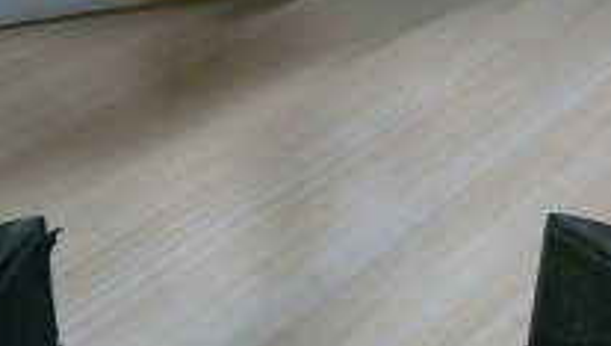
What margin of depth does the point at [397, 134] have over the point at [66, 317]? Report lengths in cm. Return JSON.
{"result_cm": 5.2}
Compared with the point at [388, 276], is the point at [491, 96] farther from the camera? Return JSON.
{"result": true}
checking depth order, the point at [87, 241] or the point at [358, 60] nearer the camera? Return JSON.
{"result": "point at [87, 241]"}
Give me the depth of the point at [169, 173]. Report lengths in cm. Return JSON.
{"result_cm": 16.9}
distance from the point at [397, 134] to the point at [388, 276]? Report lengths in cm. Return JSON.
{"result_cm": 4.8}
